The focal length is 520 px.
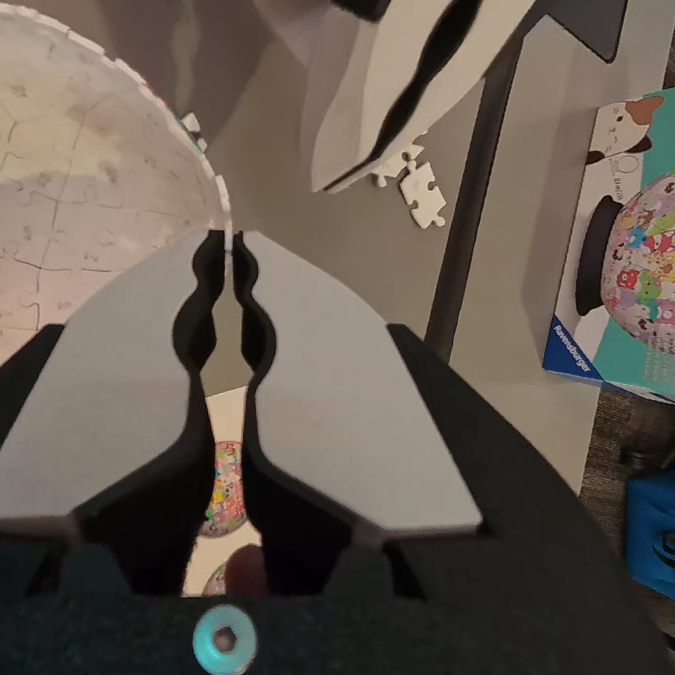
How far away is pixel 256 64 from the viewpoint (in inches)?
9.34

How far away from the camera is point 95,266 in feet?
0.556

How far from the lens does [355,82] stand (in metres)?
0.129

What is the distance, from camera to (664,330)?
1.136 feet

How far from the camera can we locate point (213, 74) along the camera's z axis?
22.4 cm

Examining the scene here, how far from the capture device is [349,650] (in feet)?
0.176
